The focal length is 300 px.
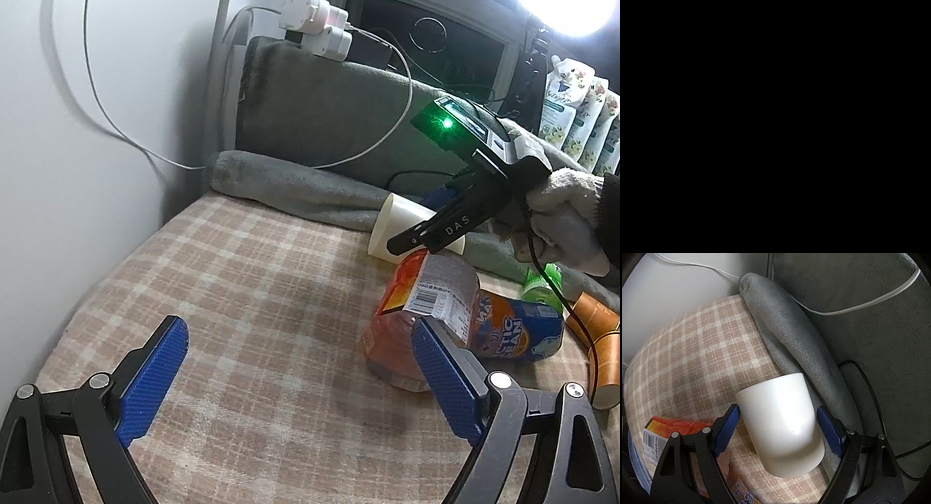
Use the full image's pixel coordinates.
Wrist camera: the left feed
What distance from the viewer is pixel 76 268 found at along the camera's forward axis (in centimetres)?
22.0

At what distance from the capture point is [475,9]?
0.661m

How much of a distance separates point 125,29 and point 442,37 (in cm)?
107.1

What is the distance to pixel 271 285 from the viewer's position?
26.4 centimetres

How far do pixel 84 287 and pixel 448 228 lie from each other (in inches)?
13.42

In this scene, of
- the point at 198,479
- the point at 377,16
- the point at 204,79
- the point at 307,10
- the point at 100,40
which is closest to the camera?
the point at 198,479

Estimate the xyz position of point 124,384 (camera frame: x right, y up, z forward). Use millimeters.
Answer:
(-52, -38, 66)

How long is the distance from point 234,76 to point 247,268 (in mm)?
249

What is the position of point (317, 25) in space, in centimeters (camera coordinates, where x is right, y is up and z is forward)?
(1.1, 26.0, 27.1)

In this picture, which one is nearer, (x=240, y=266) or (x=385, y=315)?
(x=385, y=315)

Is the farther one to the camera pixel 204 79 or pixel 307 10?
pixel 204 79

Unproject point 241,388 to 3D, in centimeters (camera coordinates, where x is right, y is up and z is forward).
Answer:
(-4.5, -9.1, 18.1)

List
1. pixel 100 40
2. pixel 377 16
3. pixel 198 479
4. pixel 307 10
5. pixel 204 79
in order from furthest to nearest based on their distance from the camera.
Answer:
pixel 377 16, pixel 204 79, pixel 307 10, pixel 100 40, pixel 198 479

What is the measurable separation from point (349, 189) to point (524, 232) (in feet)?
0.681

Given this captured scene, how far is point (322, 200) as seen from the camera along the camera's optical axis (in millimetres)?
353

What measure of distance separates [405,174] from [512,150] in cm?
18.9

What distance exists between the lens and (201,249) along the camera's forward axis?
27.9 cm

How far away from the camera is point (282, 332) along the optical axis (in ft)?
0.744

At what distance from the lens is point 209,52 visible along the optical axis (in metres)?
0.316

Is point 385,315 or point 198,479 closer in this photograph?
point 198,479

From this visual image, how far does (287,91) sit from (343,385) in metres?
0.330

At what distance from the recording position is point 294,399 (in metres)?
0.183

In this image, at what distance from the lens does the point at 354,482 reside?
14.2cm
